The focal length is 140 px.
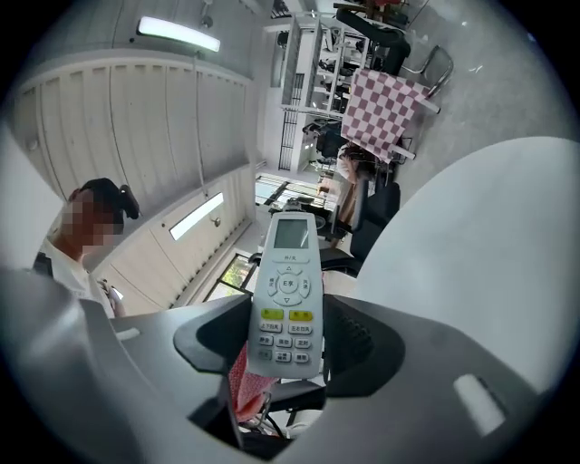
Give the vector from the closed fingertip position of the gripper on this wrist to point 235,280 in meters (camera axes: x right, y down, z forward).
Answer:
(-1.398, 1.273, 3.156)

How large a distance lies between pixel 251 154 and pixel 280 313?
3.729m

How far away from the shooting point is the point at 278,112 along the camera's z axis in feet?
13.074

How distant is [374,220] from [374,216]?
2.1 cm

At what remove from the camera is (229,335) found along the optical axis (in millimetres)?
64

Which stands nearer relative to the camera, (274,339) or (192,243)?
(274,339)

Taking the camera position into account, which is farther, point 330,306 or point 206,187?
point 206,187

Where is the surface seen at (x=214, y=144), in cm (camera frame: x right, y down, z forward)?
(-142.8, -161.1, 215.0)

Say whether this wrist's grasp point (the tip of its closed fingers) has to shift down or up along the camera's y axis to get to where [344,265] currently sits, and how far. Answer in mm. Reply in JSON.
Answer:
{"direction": "down", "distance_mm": 136}

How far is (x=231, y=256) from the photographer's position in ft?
11.851

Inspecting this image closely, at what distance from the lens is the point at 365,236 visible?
779mm

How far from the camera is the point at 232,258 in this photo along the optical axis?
366.8 cm

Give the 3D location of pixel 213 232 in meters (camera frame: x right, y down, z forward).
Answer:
(-1.810, 0.076, 2.995)

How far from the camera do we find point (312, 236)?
111 millimetres

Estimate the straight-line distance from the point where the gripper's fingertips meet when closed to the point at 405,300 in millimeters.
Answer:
189

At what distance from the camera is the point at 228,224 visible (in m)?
3.558

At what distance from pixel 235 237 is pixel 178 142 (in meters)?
2.743

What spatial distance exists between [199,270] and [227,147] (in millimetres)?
2845

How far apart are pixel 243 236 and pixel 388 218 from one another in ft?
12.809

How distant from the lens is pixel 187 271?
7.747 ft

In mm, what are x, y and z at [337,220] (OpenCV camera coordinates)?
(408, -73, 1119)

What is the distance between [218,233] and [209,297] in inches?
63.07

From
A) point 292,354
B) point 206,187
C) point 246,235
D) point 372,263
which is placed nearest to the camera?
point 292,354

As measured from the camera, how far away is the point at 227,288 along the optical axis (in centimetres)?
303.2

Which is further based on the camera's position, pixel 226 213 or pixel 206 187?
pixel 226 213

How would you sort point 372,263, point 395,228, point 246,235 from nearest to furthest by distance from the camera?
point 395,228
point 372,263
point 246,235

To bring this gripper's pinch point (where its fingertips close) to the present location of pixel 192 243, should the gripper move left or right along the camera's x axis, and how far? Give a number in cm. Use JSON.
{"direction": "left", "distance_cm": 192.7}
